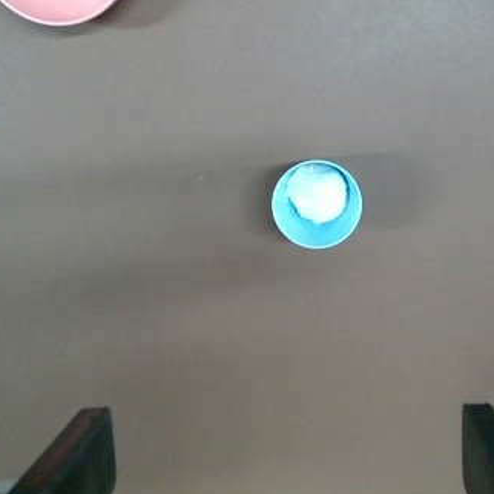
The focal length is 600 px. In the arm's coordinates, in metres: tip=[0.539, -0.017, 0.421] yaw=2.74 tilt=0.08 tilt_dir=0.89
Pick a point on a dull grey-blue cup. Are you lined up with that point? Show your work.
Dull grey-blue cup: pixel (315, 206)
Going straight down, the gripper lands at: (323, 175)
Offset right in the picture ≈ -0.008 m
Offset up in the picture ≈ -0.028 m
Picture right, in the arm's axes = (cos(yaw), sin(yaw)) = (cos(2.74), sin(2.74)) = (-0.920, 0.391)
Picture up, in the arm's axes = (-sin(yaw), cos(yaw)) = (-0.391, -0.920)
Move = offset right · picture right + offset up · picture up = -0.008 · (-0.920, 0.391) + (-0.028) · (-0.391, -0.920) = (0.018, 0.023) m
Goal = tip + move = (0.539, -0.017) + (0.018, 0.023) = (0.557, 0.006) m
Length of the move = √(0.018² + 0.023²) = 0.029 m
Lined up (within 0.02 m)? 0.029 ≥ 0.02, so no
